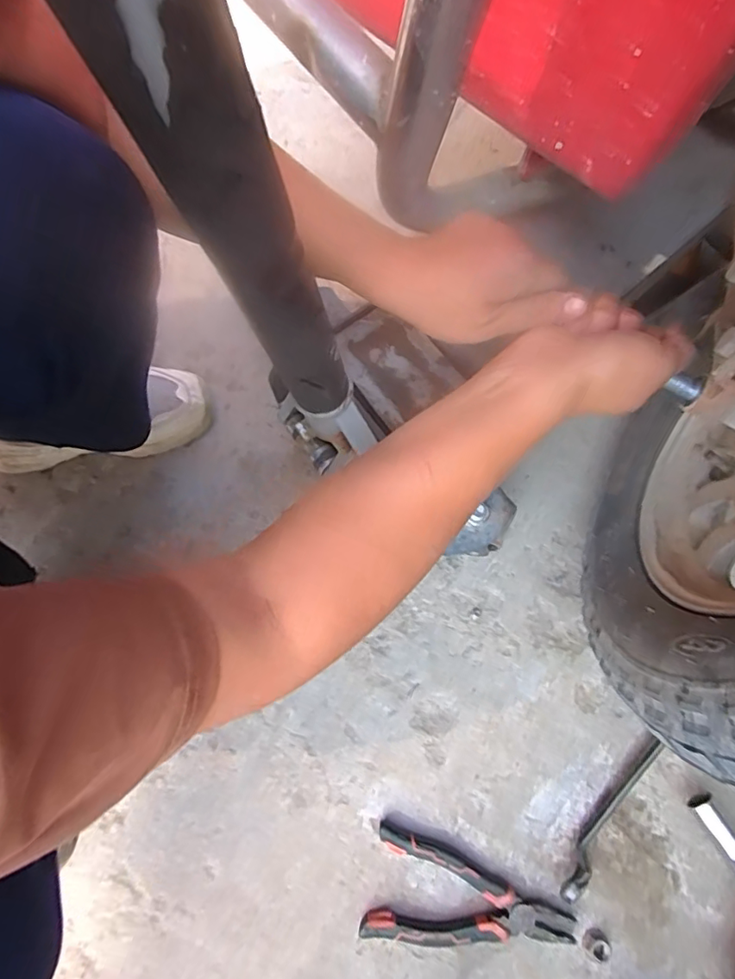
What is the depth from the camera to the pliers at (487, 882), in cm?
48.8
